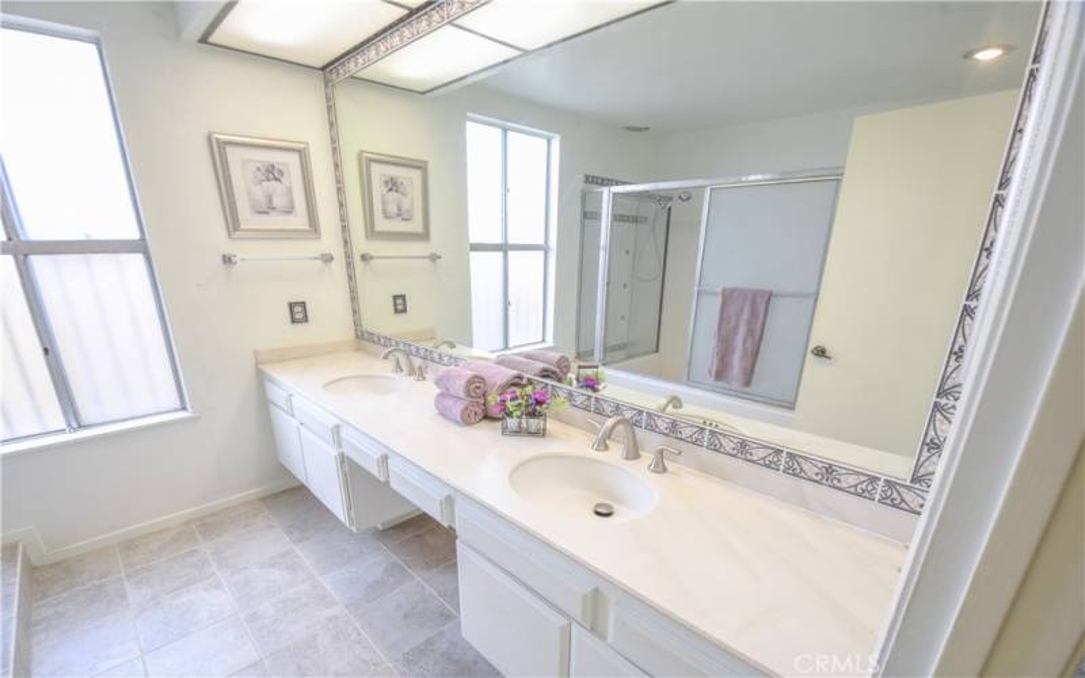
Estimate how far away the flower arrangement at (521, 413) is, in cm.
143.4
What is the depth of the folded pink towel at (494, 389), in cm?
155.7
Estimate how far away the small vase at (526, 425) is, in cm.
142.9
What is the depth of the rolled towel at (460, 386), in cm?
154.0
